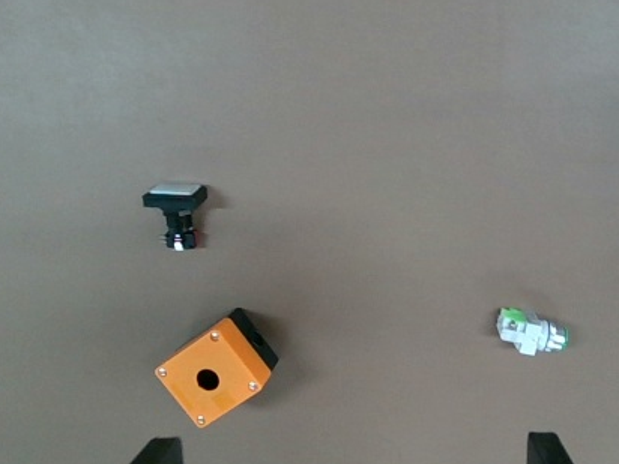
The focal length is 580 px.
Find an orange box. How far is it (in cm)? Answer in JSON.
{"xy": [221, 368], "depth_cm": 52.8}
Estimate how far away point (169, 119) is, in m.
0.551
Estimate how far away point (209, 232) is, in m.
0.571
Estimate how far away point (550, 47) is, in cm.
51.3
